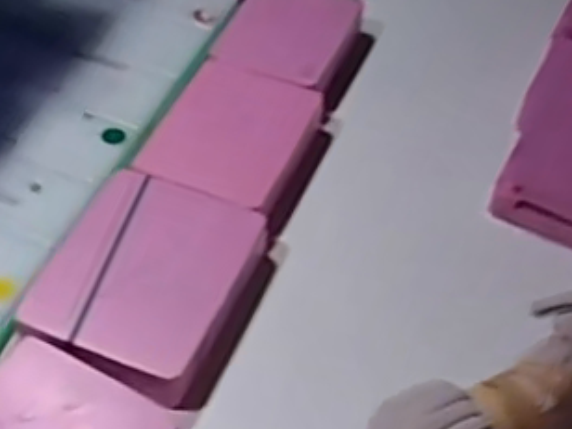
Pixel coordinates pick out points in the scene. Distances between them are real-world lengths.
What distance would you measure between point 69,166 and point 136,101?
0.159 feet

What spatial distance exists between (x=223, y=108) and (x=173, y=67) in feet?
0.13

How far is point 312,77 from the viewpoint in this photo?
47.5 cm

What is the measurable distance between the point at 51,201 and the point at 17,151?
2.9 cm

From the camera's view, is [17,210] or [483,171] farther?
[483,171]

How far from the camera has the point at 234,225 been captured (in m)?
0.43

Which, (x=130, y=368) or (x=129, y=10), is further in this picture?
(x=129, y=10)

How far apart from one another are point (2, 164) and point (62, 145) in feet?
0.09

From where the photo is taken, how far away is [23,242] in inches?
17.12

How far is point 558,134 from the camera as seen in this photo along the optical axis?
18.23 inches

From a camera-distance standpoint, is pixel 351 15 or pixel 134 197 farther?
pixel 351 15

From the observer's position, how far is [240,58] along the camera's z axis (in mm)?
488

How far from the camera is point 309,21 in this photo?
500 mm

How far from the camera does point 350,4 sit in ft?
1.66

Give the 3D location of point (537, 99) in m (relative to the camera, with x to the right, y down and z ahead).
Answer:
(0.109, -0.050, 0.474)

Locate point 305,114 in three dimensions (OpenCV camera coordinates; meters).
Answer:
(0.008, -0.043, 0.466)

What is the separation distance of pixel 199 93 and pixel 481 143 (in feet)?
0.67

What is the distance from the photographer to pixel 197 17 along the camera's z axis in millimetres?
524

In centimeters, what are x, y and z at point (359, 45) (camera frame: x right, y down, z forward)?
(3.5, -8.2, 52.7)

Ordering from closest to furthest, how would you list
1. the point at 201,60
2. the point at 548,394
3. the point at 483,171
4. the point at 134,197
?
the point at 548,394
the point at 134,197
the point at 201,60
the point at 483,171

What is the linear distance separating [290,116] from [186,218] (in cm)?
6.9

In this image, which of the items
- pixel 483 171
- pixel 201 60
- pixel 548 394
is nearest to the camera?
pixel 548 394

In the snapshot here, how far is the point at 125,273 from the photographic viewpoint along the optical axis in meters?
0.41
